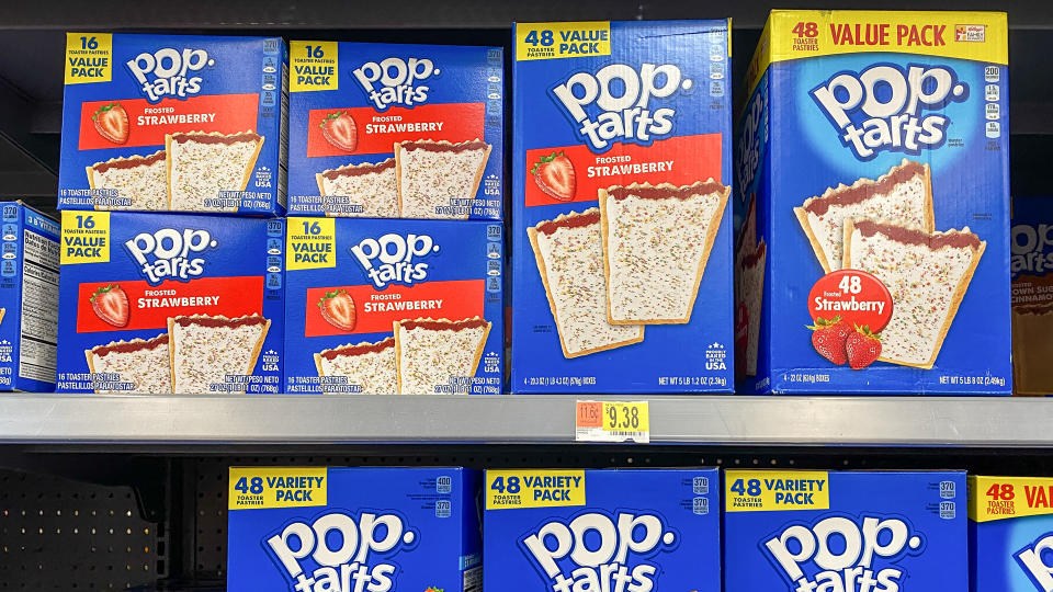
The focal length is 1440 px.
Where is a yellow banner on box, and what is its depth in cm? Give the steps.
Location: (776, 490)
Endpoints: (724, 491), (829, 490)
Size in the image = √((829 - 724)² + (491 - 490)²) = 105 px
True size ≈ 7.7 cm
Distance from the camera = focal length × true size / size in the image = 1440 × 7.7 / 105 = 105.6 cm
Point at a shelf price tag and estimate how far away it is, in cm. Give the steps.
Location: (612, 421)
Endpoints: (574, 421), (649, 422)
Size in the image = √((649 - 574)² + (422 - 421)²) = 75 px
True size ≈ 5.3 cm
Distance from the camera = focal length × true size / size in the image = 1440 × 5.3 / 75 = 101.8 cm
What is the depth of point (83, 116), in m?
1.106
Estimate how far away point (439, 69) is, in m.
1.111
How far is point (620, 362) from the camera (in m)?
1.044
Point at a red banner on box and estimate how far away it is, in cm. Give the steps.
Location: (629, 167)
Endpoints: (528, 180), (723, 154)
Size in the image = √((723 - 528)² + (180 - 154)²) = 197 px
True size ≈ 14.5 cm
Distance from the camera = focal length × true size / size in the image = 1440 × 14.5 / 197 = 106.0 cm
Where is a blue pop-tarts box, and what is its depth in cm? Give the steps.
Location: (875, 205)
Endpoints: (869, 393), (882, 14)
Size in the image = √((882 - 869)² + (393 - 14)²) = 379 px
True size ≈ 27.4 cm
Distance from the camera = focal length × true size / size in the image = 1440 × 27.4 / 379 = 104.1 cm
